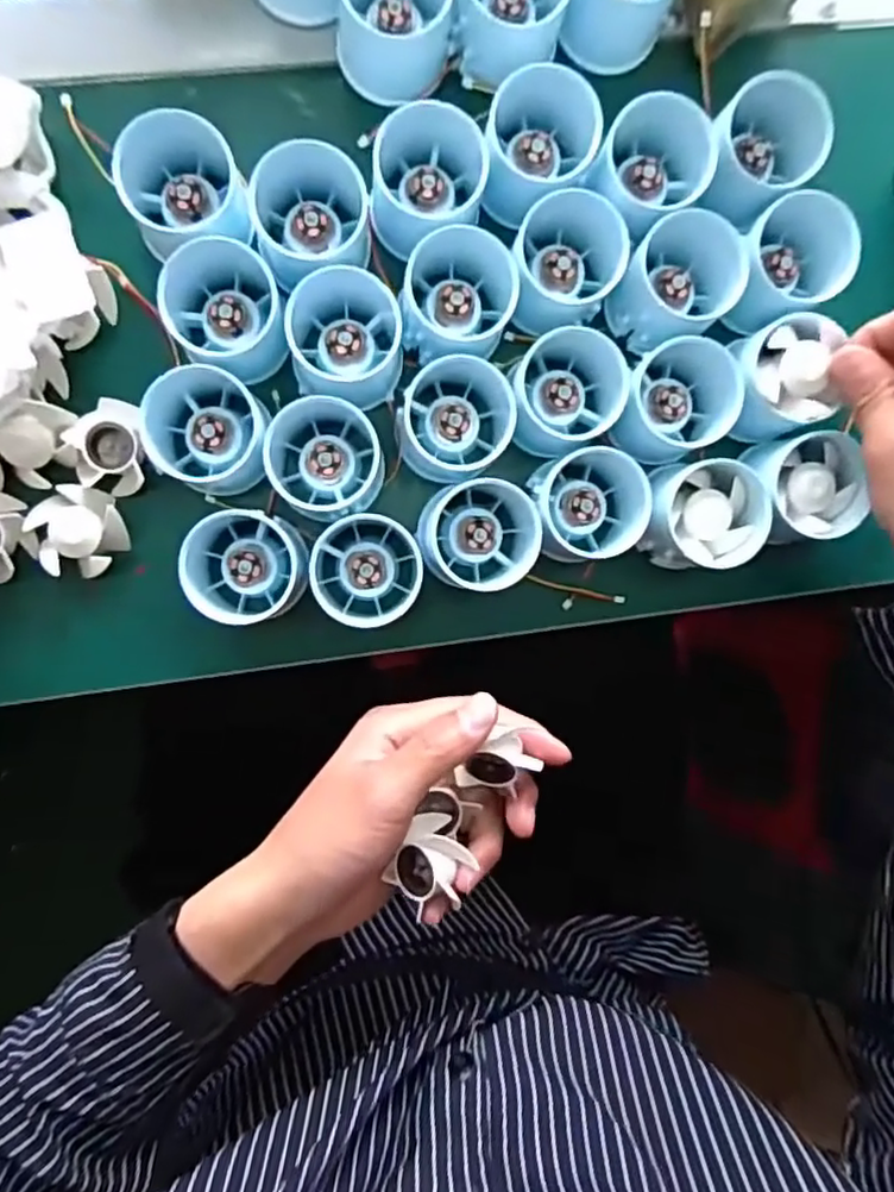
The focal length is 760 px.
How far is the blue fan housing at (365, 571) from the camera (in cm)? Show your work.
Opposite edges: (365, 512), (365, 630)
Physical span ≈ 5.8 cm
Span in the image = 630 − 512 = 118 px
Distance = focal length × physical span / span in the image = 760 × 5.8 / 118 = 37.4 cm
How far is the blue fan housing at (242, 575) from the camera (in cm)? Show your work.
Opposite edges: (177, 566), (308, 566)
Physical span ≈ 6.3 cm
Span in the image = 308 − 177 = 131 px
Distance = focal length × physical span / span in the image = 760 × 6.3 / 131 = 36.5 cm
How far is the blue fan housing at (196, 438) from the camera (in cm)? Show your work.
Opposite edges: (207, 364), (207, 495)
Physical span ≈ 6.2 cm
Span in the image = 495 − 364 = 131 px
Distance = focal length × physical span / span in the image = 760 × 6.2 / 131 = 36.0 cm
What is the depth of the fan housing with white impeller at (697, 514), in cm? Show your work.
Opposite edges: (649, 521), (772, 520)
Physical span ≈ 6.1 cm
Span in the image = √((772 − 649)² + (521 − 520)²) = 123 px
Distance = focal length × physical span / span in the image = 760 × 6.1 / 123 = 37.7 cm
